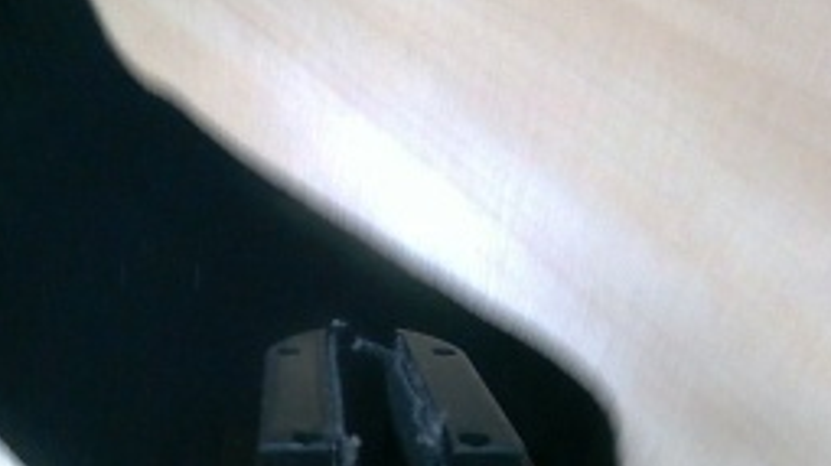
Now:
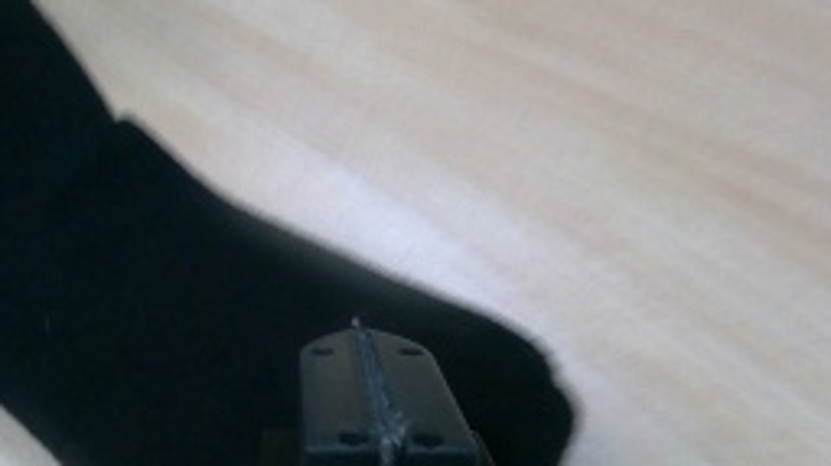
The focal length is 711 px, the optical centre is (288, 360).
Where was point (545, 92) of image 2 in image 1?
[629, 36]
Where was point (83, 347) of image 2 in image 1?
[21, 321]
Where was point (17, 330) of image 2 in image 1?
out of view
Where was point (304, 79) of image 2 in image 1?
[328, 0]
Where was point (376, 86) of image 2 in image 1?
[416, 14]
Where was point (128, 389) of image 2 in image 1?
[69, 380]
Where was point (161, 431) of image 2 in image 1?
[102, 438]
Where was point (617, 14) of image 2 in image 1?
out of view
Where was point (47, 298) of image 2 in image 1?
out of view
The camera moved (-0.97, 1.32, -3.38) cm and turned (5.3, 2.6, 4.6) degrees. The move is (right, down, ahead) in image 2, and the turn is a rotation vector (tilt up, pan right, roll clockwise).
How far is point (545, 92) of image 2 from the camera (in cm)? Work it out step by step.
Match in image 1: (629, 36)
Lens distortion: small
Without the rotation = (629, 36) rotated by (-5.3, -2.6, -4.6) degrees = (556, 94)
Disparity in x = 556 - 545 = 11 px
Pixels from centre = 556 - 288 = 268 px
Depth = (focal length · move right - pixels from centre · move ahead) / disparity = (711 · (-0.97) - 268 · (-3.38)) / 11 = (-689.67 - (-905.84)) / 11 = 216.17 / 11 = 19.7 cm
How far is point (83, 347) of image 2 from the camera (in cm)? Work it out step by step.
Match in image 1: (21, 321)
Lens distortion: small
Without the rotation = (21, 321) rotated by (-5.3, -2.6, -4.6) degrees = (-16, 410)
Disparity in x = -16 - 83 = -99 px
Pixels from centre = -16 - 288 = -304 px
Depth = (focal length · move right - pixels from centre · move ahead) / disparity = (711 · (-0.97) - (-304) · (-3.38)) / (-99) = (-689.67 - 1027.52) / (-99) = -1717.19 / (-99) = 17.3 cm
